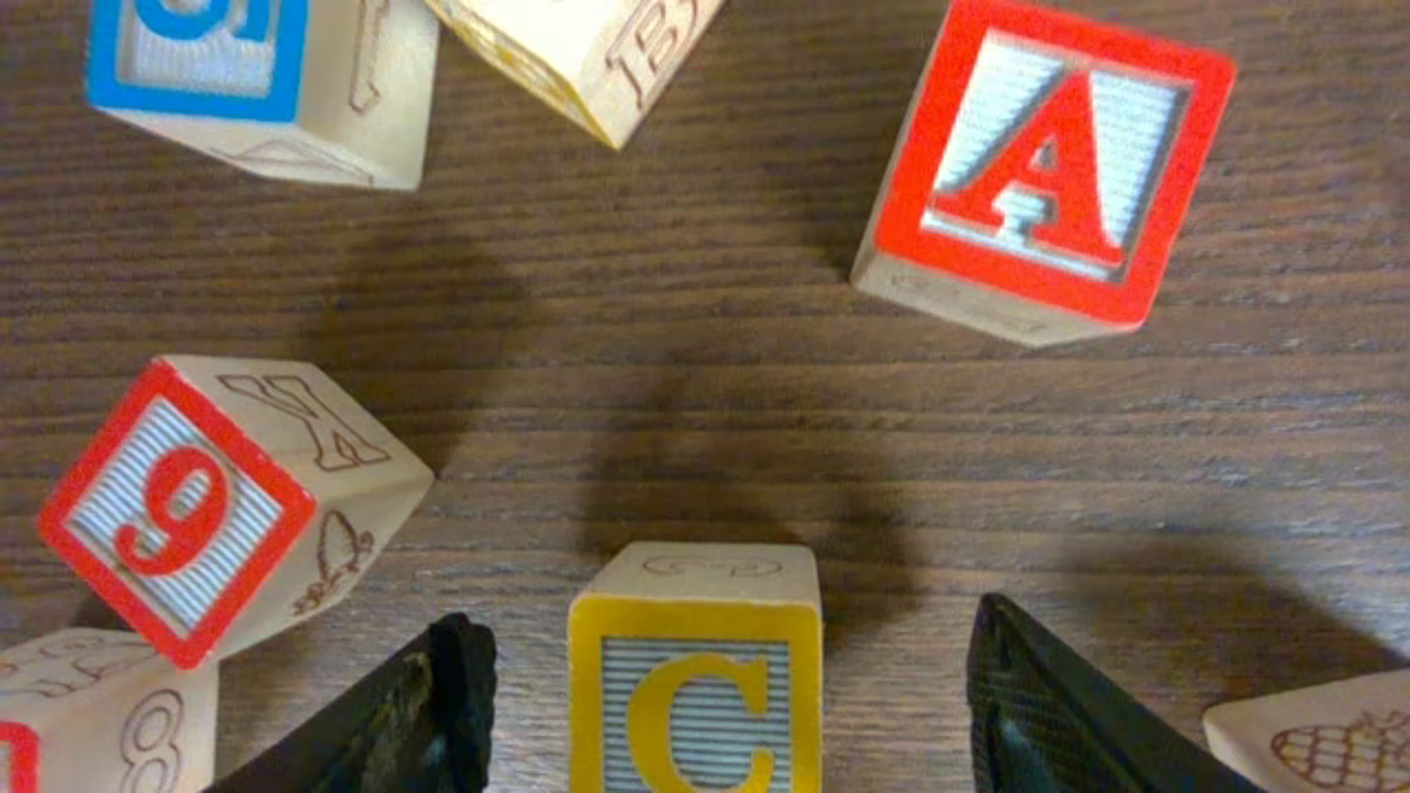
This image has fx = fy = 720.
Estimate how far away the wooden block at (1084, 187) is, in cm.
7.6
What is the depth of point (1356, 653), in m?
0.103
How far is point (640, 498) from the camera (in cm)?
11.6
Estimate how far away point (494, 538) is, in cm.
12.0
